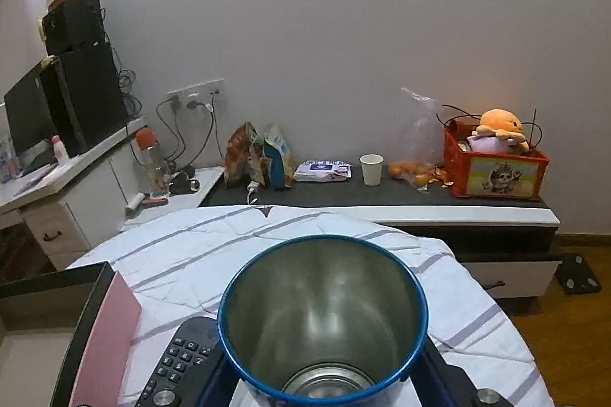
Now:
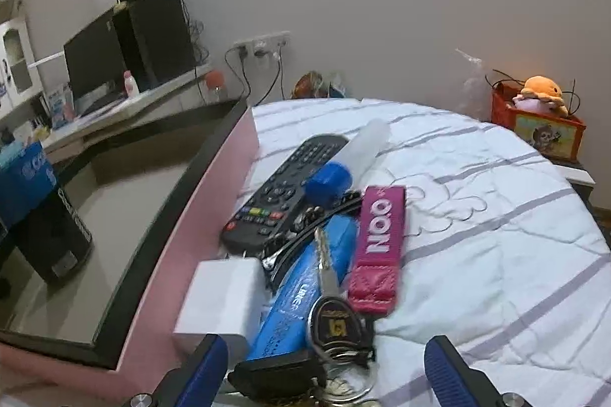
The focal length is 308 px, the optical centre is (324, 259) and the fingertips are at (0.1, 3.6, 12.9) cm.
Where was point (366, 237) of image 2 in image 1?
out of view
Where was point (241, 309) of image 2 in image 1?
out of view
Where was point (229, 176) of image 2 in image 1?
[105, 373]
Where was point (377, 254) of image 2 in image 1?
out of view
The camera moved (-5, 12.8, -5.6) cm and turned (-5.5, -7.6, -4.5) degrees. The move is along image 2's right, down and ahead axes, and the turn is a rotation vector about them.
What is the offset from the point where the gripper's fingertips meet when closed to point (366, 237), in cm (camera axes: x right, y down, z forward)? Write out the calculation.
In image 1: out of view, so can't triangulate
Depth ≈ 16.9 cm
Right of the camera = (x - centre x) · depth / focal length = (366 - 324) · 16.9 / 308 = 2.3 cm
Down from the camera = (y - centre y) · depth / focal length = (237 - 259) · 16.9 / 308 = -1.2 cm
From the fingertips = (right, down, depth) - fingertips = (2.3, -1.2, 16.9) - (0.1, 3.6, 12.9) = (2.2, -4.8, 4.0) cm
Between the fingers? no
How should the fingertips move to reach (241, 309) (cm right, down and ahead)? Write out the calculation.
In image 1: out of view, so can't triangulate
Depth ≈ 14.0 cm
Right of the camera = (x - centre x) · depth / focal length = (241 - 324) · 14.0 / 308 = -3.8 cm
Down from the camera = (y - centre y) · depth / focal length = (309 - 259) · 14.0 / 308 = 2.3 cm
From the fingertips = (right, down, depth) - fingertips = (-3.8, 2.3, 14.0) - (0.1, 3.6, 12.9) = (-3.9, -1.3, 1.1) cm
Between the fingers? maybe
